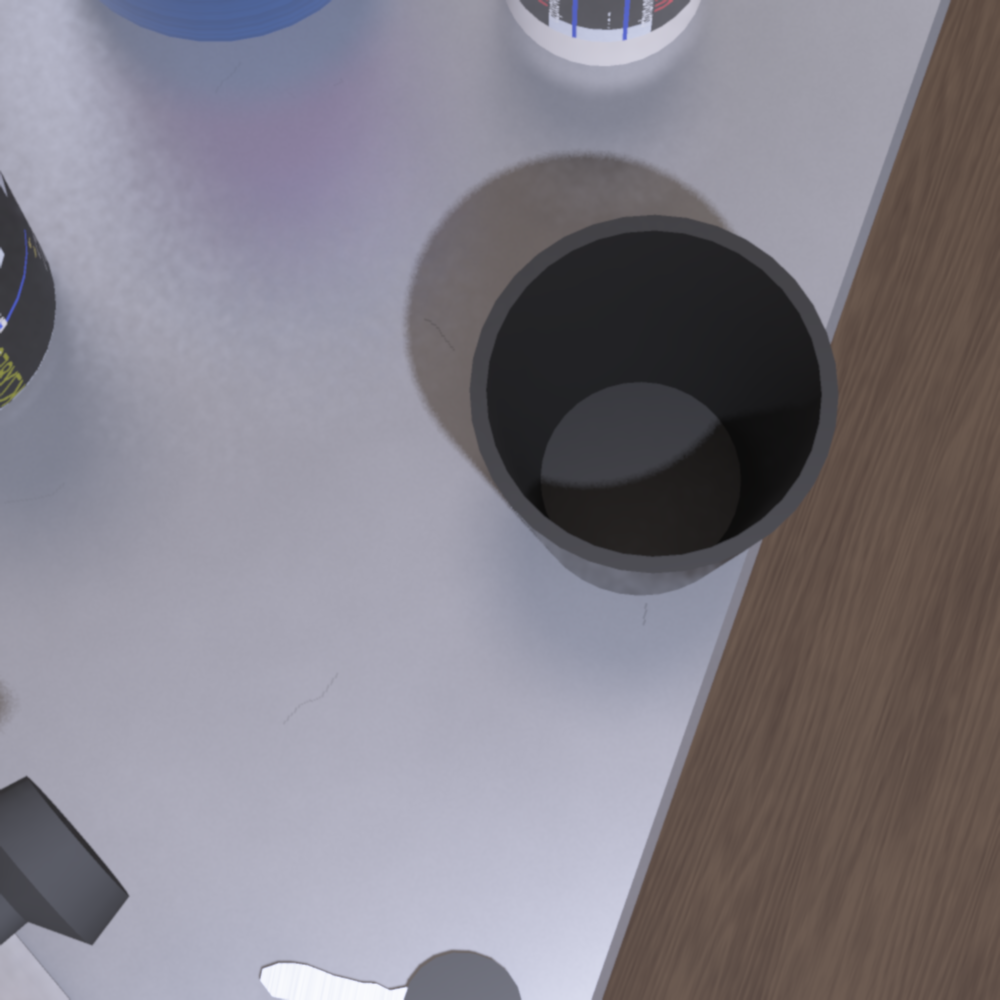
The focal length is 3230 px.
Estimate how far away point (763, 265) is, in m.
0.59
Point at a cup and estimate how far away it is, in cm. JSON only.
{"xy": [653, 399], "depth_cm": 66.1}
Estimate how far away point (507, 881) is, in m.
0.65
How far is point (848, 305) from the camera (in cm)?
139.1
